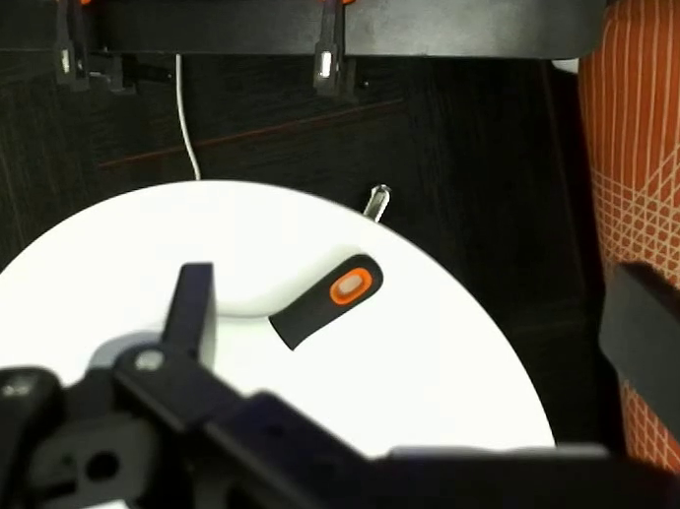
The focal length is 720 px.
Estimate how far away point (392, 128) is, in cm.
137.3
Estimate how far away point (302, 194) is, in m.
0.62
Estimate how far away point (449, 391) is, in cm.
62.8
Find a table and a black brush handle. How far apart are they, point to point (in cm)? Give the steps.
Table: at (59, 294), depth ≈ 67.8 cm
Black brush handle: at (325, 304), depth ≈ 60.3 cm
Difference across the image ≈ 24.4 cm
Depth difference = 67.8 − 60.3 = 7.5 cm
Distance = √(difference across the image² + depth difference²) = √(24.4² + 7.5²) = 25.5 cm
